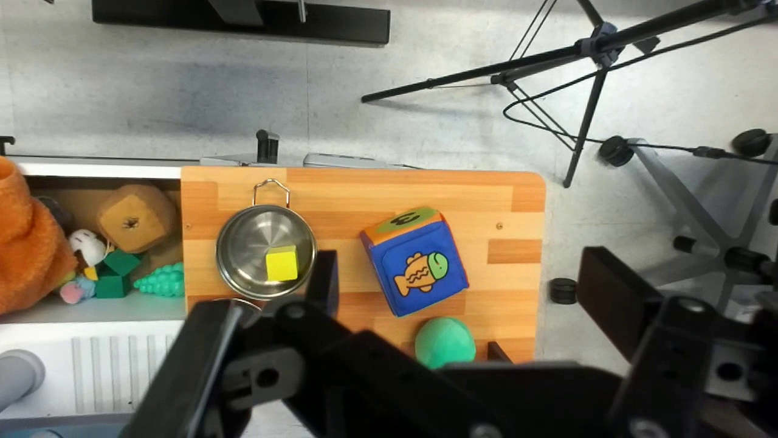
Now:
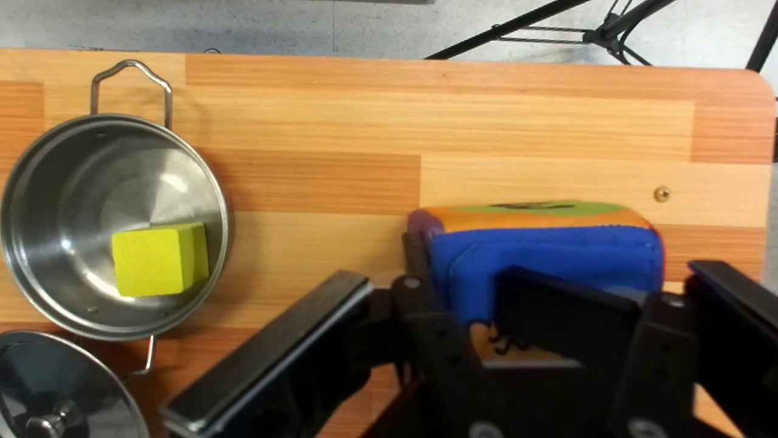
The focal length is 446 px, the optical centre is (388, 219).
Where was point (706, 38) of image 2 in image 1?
[577, 76]
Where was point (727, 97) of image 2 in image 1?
[526, 184]
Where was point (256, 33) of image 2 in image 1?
[245, 68]
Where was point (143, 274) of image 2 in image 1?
[279, 271]
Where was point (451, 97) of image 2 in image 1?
[408, 185]
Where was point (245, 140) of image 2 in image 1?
[314, 206]
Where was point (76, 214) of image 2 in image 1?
[236, 244]
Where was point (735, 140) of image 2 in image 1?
[529, 202]
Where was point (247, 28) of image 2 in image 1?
[238, 64]
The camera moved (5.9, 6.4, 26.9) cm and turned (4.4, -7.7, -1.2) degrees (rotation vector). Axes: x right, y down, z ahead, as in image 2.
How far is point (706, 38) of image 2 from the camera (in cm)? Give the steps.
In image 1: (577, 76)
Lens distortion: small
Without the rotation = (577, 76) rotated by (-4.4, 7.7, 1.2) degrees = (650, 109)
Disparity in y = 109 - 38 = 71 px
Pixels from centre = 109 - 219 = -110 px
Depth = (focal length · move down - pixels from centre · move ahead) / disparity = (446 · 6.4 - (-110) · 26.9) / 71 = (2854.4 - (-2959)) / 71 = 5813.4 / 71 = 81.9 cm
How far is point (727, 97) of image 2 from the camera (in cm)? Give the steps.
In image 1: (526, 184)
Lens distortion: small
Without the rotation = (526, 184) rotated by (-4.4, 7.7, 1.2) degrees = (595, 221)
Disparity in x = 595 - 727 = -132 px
Pixels from centre = 595 - 388 = 207 px
Depth = (focal length · move right - pixels from centre · move ahead) / disparity = (446 · 5.9 - 207 · 26.9) / (-132) = (2631.4 - 5568.3) / (-132) = -2936.9 / (-132) = 22.2 cm
